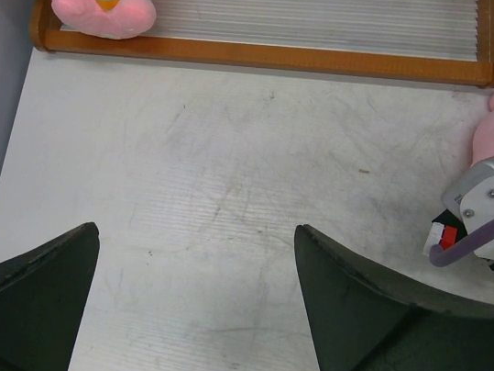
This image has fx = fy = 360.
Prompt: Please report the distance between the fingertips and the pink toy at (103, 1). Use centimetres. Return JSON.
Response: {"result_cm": 28.2}

